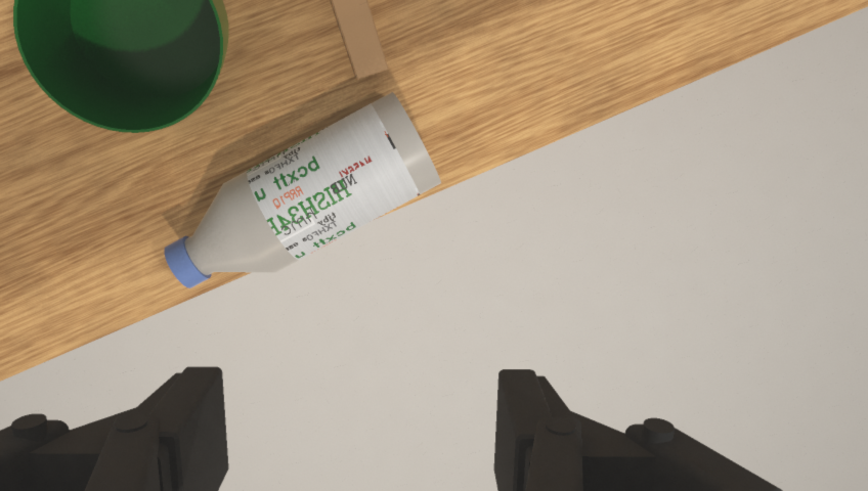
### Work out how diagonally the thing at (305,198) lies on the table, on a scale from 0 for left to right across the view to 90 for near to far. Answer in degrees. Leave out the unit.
26

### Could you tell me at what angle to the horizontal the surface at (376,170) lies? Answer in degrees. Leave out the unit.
8

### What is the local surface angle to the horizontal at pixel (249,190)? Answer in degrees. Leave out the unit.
55

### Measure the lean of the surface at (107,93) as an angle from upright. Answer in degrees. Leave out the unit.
2

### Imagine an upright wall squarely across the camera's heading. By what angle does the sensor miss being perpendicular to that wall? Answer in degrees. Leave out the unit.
26

